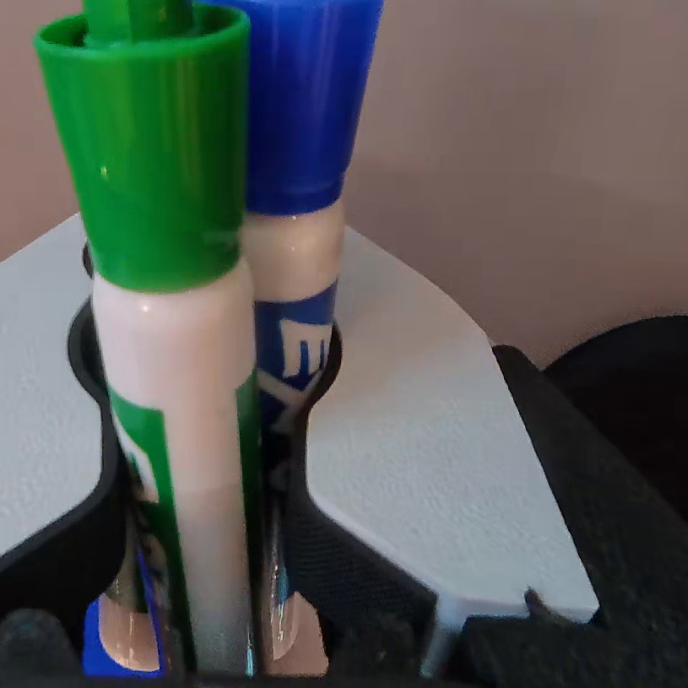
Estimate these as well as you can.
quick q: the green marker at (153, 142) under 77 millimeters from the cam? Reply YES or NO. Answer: YES
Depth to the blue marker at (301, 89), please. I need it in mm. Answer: 64 millimeters
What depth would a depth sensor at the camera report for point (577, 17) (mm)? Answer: 187 millimeters
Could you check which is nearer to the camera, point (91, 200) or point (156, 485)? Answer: point (91, 200)
